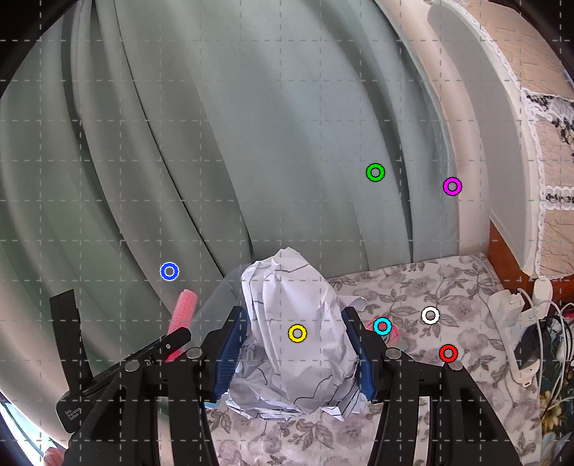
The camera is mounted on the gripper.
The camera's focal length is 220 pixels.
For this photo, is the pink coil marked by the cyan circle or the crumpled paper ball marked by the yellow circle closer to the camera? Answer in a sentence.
The crumpled paper ball sits closer.
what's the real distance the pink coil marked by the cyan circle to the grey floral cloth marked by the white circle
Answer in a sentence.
The distance is about 0.116 m.
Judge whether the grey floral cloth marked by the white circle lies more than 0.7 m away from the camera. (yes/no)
No.
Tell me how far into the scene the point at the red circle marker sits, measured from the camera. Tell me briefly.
About 0.273 m.
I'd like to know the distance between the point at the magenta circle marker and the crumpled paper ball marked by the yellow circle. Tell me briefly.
Roughly 0.378 m in a straight line.
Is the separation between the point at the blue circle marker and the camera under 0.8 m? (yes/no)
Yes.
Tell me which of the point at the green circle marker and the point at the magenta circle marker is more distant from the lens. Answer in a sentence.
The point at the green circle marker lies farther out.
